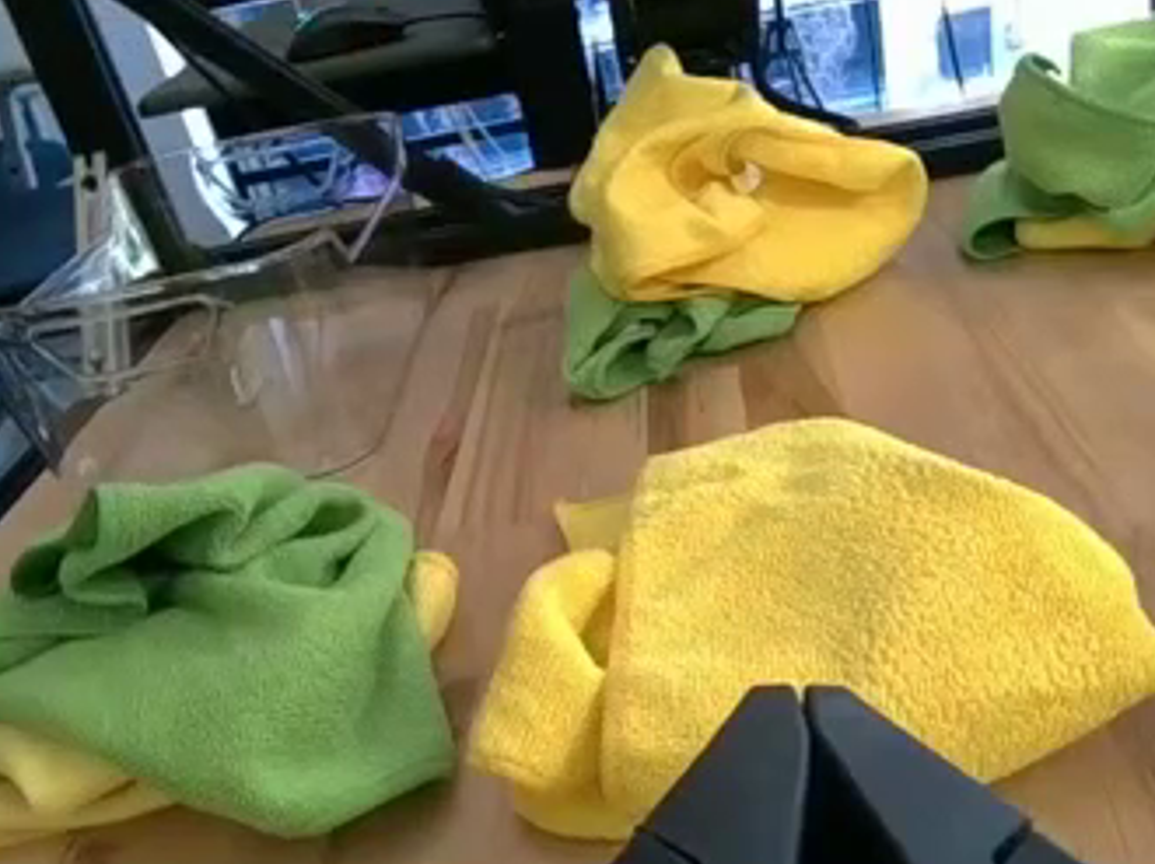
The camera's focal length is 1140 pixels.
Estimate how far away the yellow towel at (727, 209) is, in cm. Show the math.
Real span: about 15.6 cm
Edges: (593, 153), (874, 271)
Span in pixels = sqrt((874 - 593)^2 + (271 - 153)^2) = 305 px
Distance from the camera = focal length * real span / span in pixels = 1140 * 15.6 / 305 = 58.3 cm
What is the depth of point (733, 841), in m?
0.072
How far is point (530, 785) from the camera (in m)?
0.293
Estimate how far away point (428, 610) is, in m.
0.391
